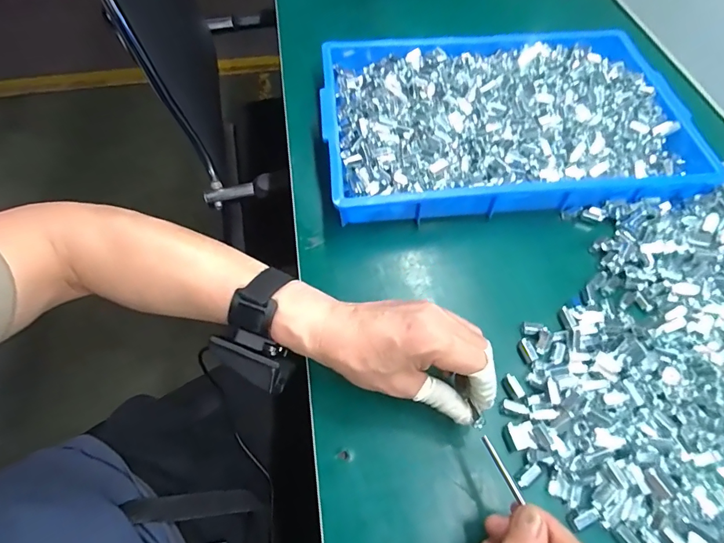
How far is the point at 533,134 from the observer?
46.9 centimetres

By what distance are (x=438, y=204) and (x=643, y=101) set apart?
0.301 m

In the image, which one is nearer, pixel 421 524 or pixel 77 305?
pixel 421 524

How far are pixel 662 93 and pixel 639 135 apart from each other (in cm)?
9.9

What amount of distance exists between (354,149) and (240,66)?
1.663 meters

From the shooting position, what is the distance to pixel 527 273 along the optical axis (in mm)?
429

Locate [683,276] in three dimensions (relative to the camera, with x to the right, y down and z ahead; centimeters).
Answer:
(31.5, 0.5, 39.8)

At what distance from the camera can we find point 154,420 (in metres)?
0.489

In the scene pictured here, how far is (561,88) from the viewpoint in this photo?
1.650 ft

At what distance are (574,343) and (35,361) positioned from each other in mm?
1344

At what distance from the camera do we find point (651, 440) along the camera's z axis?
0.315 metres

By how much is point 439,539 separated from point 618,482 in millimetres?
143

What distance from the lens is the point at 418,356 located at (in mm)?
283

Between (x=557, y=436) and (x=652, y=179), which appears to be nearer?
(x=557, y=436)

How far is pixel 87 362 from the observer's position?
118.8 cm

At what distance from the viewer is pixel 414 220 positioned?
460 mm

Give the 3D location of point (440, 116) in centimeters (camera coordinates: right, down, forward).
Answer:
(8.9, -17.5, 47.4)

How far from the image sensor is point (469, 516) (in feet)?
1.014

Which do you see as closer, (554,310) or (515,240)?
(554,310)

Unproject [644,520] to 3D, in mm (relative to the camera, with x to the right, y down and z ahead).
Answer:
(208, 182, 293)

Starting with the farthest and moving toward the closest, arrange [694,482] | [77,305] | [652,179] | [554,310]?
[77,305] → [652,179] → [554,310] → [694,482]

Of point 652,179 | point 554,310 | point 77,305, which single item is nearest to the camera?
point 554,310

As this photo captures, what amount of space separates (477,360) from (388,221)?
0.722 feet
